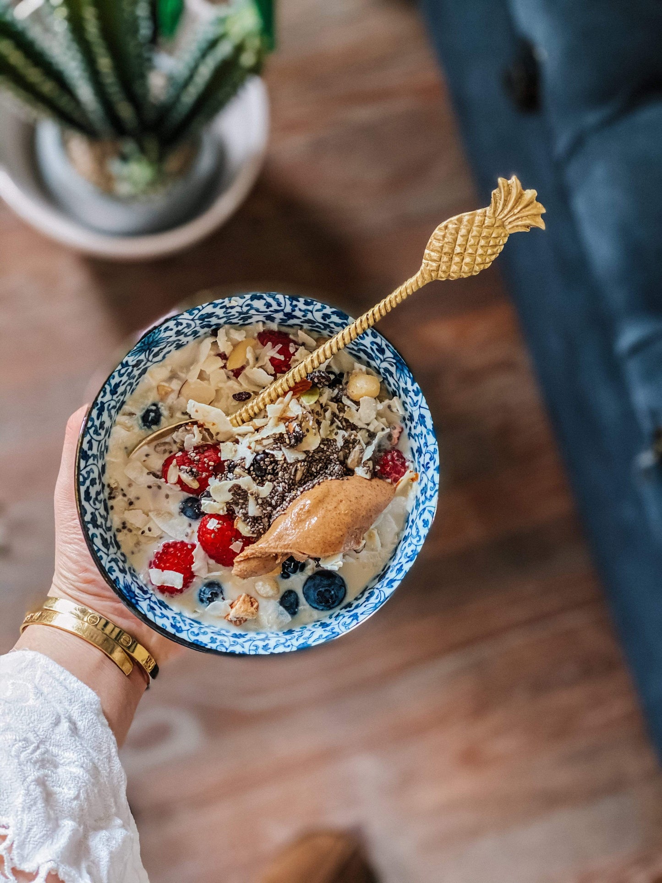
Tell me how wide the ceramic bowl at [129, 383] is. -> My estimate is 145 millimeters.
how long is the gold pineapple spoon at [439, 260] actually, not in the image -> That's around 174 millimeters.
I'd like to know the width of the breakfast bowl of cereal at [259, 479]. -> Somewhere near 145 millimeters.
